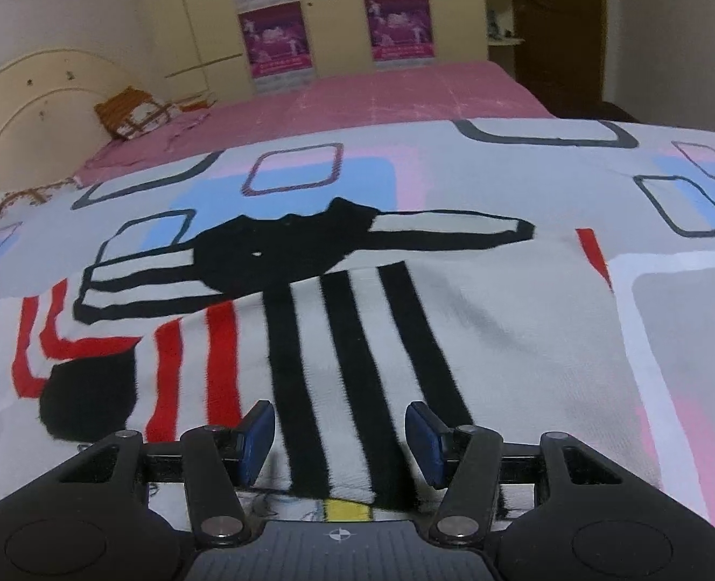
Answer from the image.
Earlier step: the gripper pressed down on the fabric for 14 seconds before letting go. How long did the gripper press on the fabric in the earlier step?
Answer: 14 seconds
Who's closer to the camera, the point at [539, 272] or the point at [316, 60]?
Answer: the point at [539, 272]
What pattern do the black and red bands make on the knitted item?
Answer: Stripes
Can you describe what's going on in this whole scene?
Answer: A knitted garment is laid out, partly folded, on a patterned sheet in what looks like a bedroom. A pink-covered surface, a curved headboard and cream cupboard doors with two posters are behind it. Two black gripper arms with blue tips reach in from the bottom.
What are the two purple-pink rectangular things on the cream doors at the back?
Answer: Posters
